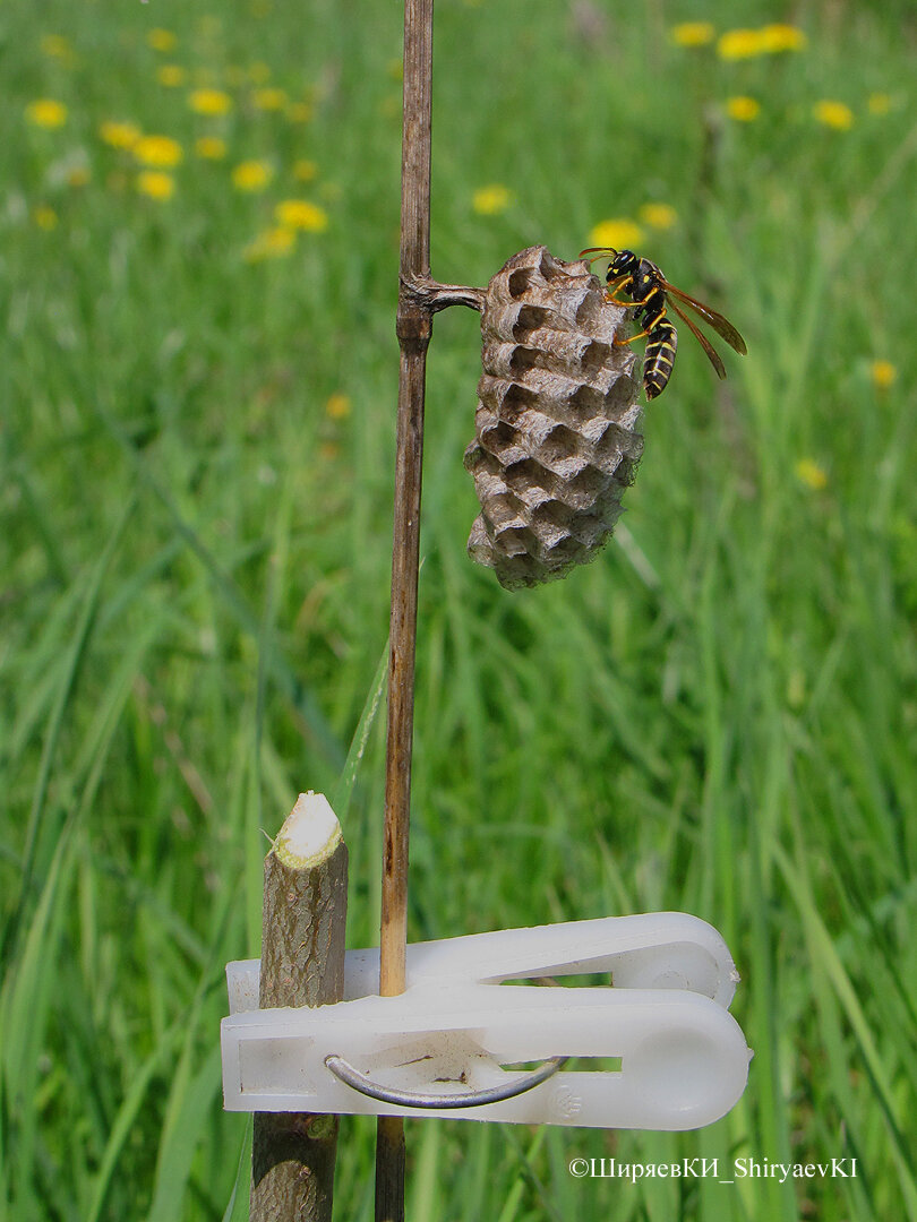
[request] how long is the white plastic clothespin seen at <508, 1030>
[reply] My estimate is 2.5 in.
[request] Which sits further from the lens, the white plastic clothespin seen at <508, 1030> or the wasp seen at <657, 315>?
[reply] The wasp, it's more distant.
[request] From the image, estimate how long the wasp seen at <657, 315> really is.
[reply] It's about 1.1 in long.
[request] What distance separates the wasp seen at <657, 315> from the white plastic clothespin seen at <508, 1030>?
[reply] It comes to 4.6 in.
